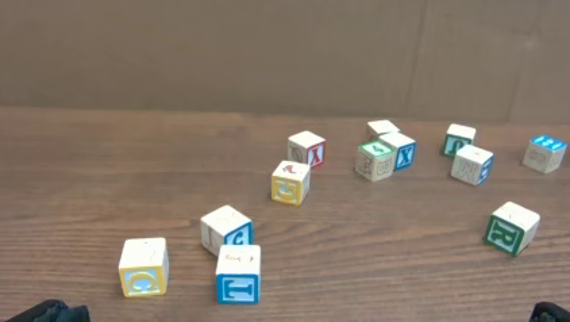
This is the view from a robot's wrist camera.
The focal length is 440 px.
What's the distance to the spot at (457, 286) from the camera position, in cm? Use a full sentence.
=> From where the picture was taken, the spot at (457, 286) is about 33.6 centimetres away.
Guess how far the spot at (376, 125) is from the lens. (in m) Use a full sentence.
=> From the viewpoint of this photo, the spot at (376, 125) is 0.521 metres away.
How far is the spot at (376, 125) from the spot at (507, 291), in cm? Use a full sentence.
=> Between the spot at (376, 125) and the spot at (507, 291), the distance is 24.5 centimetres.
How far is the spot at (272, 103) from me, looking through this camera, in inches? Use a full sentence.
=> Along the camera's viewing axis, the spot at (272, 103) is 24.9 inches out.
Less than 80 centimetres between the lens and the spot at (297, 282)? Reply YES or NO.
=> YES
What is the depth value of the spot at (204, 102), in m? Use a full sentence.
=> The camera sees the spot at (204, 102) at a depth of 0.637 metres.
